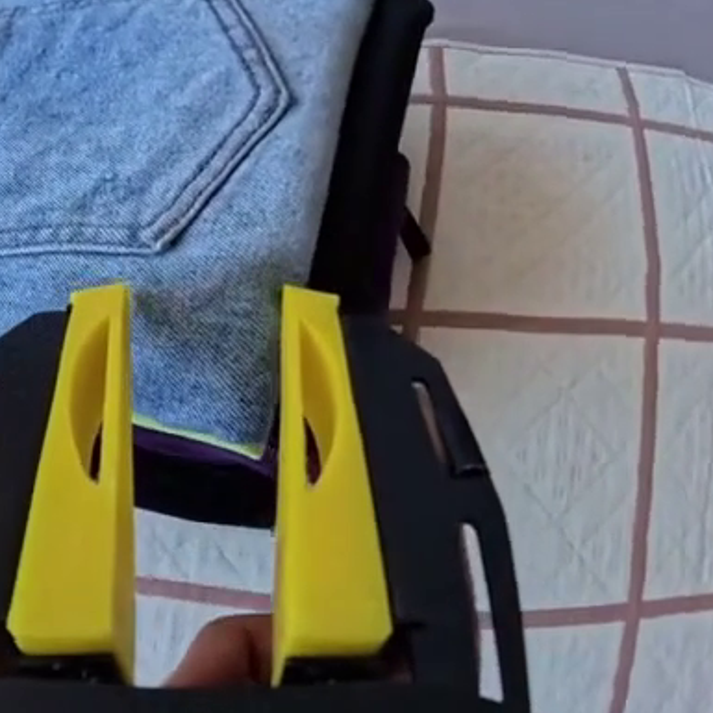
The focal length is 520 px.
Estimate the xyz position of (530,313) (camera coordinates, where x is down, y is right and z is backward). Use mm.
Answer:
(-28, 118, -347)

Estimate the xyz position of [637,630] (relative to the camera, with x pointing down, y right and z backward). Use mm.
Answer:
(173, 196, -298)

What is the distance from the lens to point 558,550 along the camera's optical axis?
1.007 feet

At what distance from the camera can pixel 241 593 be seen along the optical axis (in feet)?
0.957

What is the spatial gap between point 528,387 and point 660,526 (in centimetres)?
13.3

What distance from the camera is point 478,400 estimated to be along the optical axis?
1.071 feet

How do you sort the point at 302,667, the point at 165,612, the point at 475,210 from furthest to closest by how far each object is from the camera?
the point at 475,210, the point at 165,612, the point at 302,667

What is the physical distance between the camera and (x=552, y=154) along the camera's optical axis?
1.277 ft

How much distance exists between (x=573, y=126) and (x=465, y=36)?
0.430ft

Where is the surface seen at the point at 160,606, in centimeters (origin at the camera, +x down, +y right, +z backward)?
(15.8, -11.6, -28.5)

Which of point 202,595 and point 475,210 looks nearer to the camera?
point 202,595

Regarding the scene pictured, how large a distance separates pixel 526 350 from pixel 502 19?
1.087ft

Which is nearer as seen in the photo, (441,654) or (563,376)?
(441,654)

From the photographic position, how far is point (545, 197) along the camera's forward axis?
377mm

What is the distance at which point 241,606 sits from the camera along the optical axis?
275mm

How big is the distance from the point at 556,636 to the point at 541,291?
221 mm

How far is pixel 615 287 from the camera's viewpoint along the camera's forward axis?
0.358m

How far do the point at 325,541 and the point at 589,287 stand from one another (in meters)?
0.340

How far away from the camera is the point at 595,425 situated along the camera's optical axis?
0.328m

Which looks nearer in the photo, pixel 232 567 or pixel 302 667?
pixel 302 667

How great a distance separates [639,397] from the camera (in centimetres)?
33.5

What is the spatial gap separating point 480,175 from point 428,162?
0.131 feet

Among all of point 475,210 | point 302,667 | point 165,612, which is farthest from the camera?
point 475,210
